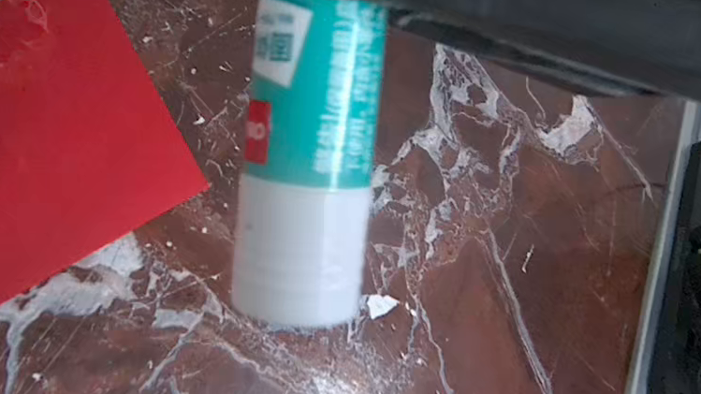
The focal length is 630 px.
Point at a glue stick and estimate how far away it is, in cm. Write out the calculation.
Position in the image: (318, 39)
Opposite edges: (255, 35), (383, 47)
Size in the image = sqrt((383 - 255)^2 + (47 - 35)^2) = 129 px
Real size: about 2.2 cm
Depth = focal length * real size / size in the image = 630 * 2.2 / 129 = 10.7 cm
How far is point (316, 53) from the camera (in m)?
0.103
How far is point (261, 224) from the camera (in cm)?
10.6
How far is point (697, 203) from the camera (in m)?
0.418
